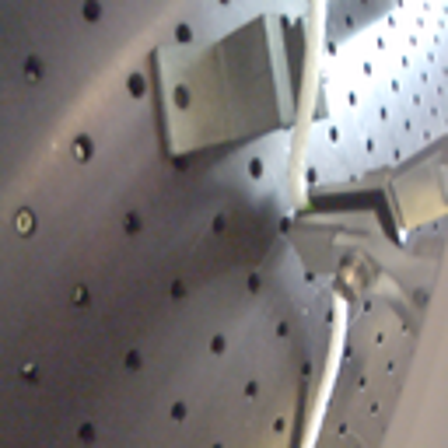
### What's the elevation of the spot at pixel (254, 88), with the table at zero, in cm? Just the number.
1.9

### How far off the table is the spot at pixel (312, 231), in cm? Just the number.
2.9

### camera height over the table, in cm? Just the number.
11.2

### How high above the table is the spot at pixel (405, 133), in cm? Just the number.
0.0

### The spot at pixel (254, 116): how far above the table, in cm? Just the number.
1.7

